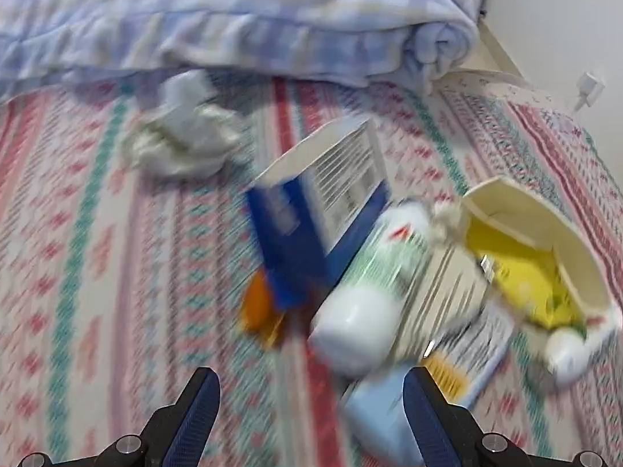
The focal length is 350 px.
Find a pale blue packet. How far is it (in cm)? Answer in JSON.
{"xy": [381, 418], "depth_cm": 15.5}
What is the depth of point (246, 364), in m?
0.194
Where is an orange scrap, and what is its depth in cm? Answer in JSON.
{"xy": [261, 307], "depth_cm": 19.7}
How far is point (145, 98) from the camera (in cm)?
28.8
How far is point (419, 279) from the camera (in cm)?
17.2
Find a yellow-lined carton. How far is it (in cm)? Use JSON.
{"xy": [536, 252], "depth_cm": 21.7}
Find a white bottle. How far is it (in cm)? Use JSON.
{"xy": [370, 298], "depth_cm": 15.4}
